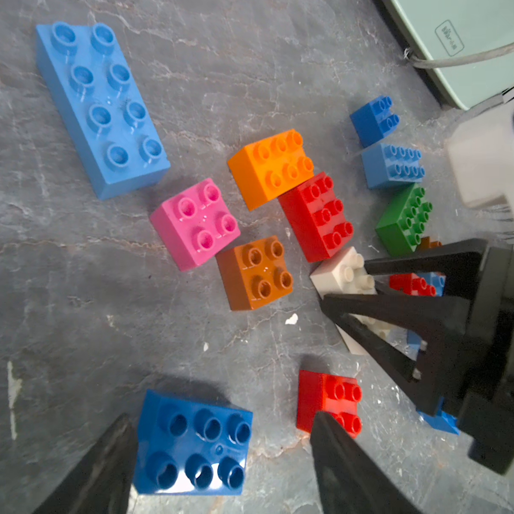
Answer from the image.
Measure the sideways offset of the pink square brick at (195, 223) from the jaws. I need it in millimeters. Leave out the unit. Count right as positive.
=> -13
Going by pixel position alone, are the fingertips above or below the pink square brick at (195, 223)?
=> below
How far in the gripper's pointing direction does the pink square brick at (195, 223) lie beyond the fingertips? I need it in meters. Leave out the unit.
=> 0.066
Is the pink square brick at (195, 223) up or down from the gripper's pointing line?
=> up
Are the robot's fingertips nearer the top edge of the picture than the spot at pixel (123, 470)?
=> yes
